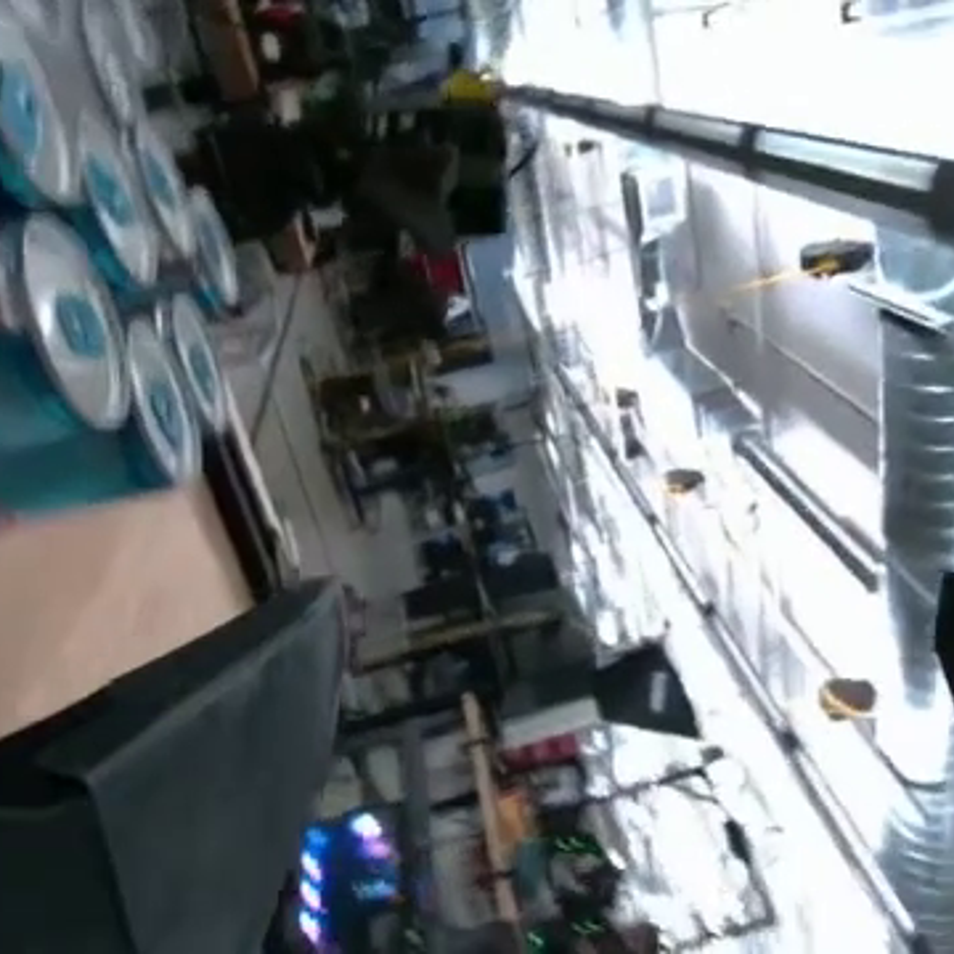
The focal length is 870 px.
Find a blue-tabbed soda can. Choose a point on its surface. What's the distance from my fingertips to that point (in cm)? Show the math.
Where the fingertips would meet: pixel (633, 624), depth ≈ 10.9 cm
Blue-tabbed soda can: pixel (178, 321), depth ≈ 29.8 cm
Ahead = object depth - fingertip depth = 29.8 - 10.9 = 18.9 cm
Right of the fingertips ≈ -13.9 cm
Down from the fingertips ≈ -7.2 cm
Straight-line distance = √(ahead² + right² + down²) = √(18.9² + (-13.9)² + (-7.2)²) = 24.5 cm
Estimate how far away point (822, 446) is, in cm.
386.3
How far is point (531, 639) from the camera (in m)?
3.711
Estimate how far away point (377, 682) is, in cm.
370.1
